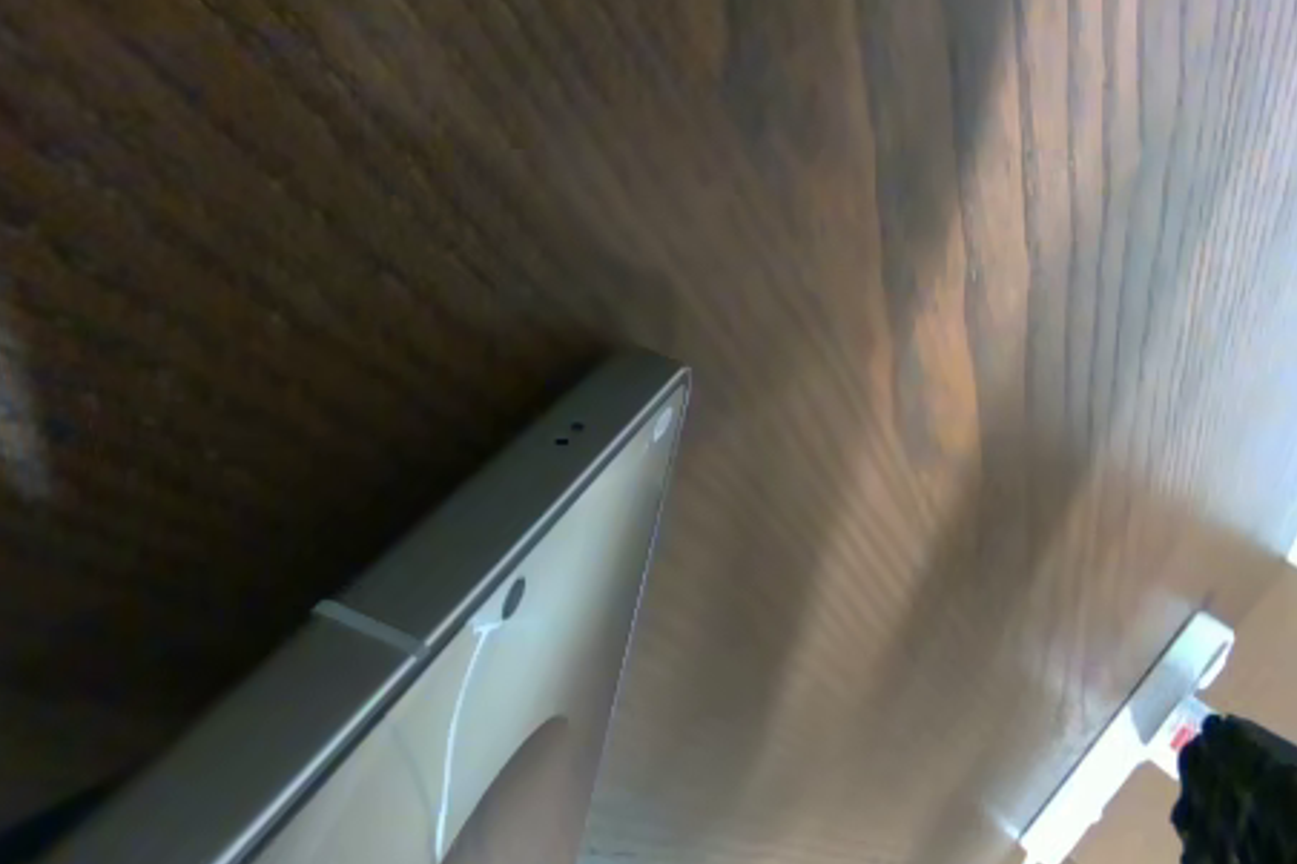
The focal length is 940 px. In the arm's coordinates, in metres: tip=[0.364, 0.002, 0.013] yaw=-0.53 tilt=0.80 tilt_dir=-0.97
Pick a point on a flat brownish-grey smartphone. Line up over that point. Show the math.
Flat brownish-grey smartphone: at (486, 710)
Spot straight below the gripper: (541, 574)
Gap right in the image ~ -0.018 m
Gap up in the image ~ 0.014 m, ignoring height (the point only appears below the landing spot because of the viewpoint)
Image right, in the arm's axes = (cos(yaw), sin(yaw)) = (cos(-0.53), sin(-0.53)) = (0.863, -0.506)
Image up, in the arm's axes = (-sin(yaw), cos(yaw)) = (0.506, 0.863)
Move = gap right * image right + gap up * image up = -0.018 * (0.863, -0.506) + 0.014 * (0.506, 0.863) = (-0.008, 0.021) m
Goal = tip + move = (0.364, 0.002) + (-0.008, 0.021) = (0.356, 0.023) m
Distance to move = sqrt((-0.008)**2 + 0.021**2) = 0.022 m
Lined up before the move (within 0.02 m)? 0.022 >= 0.02, so no
